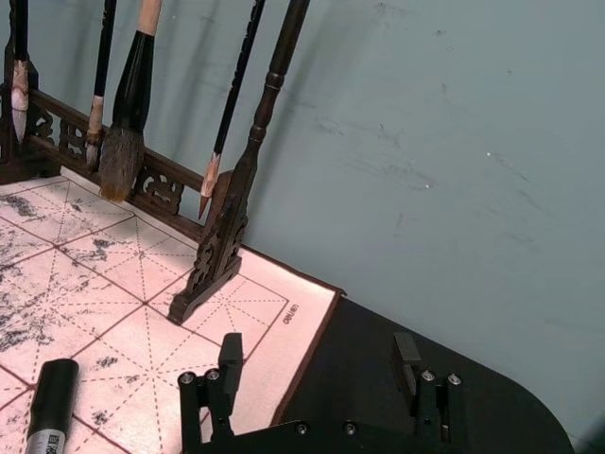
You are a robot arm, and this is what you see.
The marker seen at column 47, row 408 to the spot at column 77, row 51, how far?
Approx. 40.6 centimetres

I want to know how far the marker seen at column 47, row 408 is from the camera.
Approx. 20.3 centimetres

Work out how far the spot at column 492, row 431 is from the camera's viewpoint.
Approx. 31.9 centimetres

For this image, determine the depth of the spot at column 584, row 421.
Approx. 41.0 centimetres

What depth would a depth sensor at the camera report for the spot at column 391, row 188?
Approx. 38.3 centimetres

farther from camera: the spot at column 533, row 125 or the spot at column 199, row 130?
The spot at column 199, row 130

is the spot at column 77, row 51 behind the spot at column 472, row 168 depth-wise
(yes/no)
Yes

